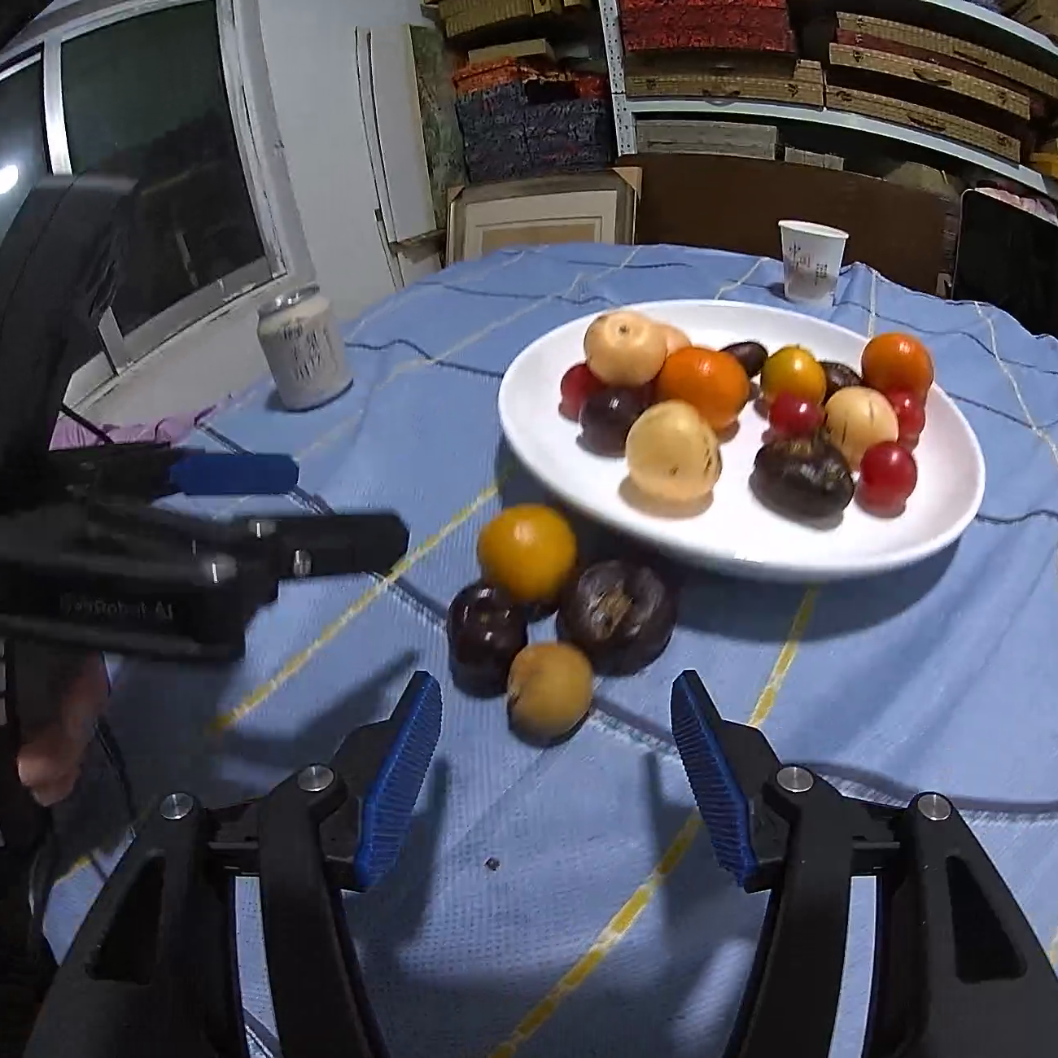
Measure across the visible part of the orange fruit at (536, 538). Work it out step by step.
Actual span ≈ 3.5 cm
Edge pixels: (501, 587), (556, 511)
Span in pixels = sqrt((556 - 501)^2 + (587 - 511)^2) = 94 px
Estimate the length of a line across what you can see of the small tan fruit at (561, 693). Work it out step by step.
Actual span ≈ 2.6 cm
Edge pixels: (507, 691), (593, 695)
Span in pixels = sqrt((593 - 507)^2 + (695 - 691)^2) = 86 px
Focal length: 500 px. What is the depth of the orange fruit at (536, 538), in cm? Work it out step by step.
Depth = focal length * actual span / span in pixels = 500 * 3.5 / 94 = 18.6 cm
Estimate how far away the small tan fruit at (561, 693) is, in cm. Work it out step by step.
Depth = focal length * actual span / span in pixels = 500 * 2.6 / 86 = 15.1 cm
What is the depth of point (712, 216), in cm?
106.0
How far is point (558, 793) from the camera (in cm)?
14.0
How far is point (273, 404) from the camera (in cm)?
37.2
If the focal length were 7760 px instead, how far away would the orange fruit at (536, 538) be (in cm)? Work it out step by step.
Depth = focal length * actual span / span in pixels = 7760 * 3.5 / 94 = 288.9 cm
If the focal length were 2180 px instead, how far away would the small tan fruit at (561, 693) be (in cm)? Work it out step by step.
Depth = focal length * actual span / span in pixels = 2180 * 2.6 / 86 = 65.9 cm
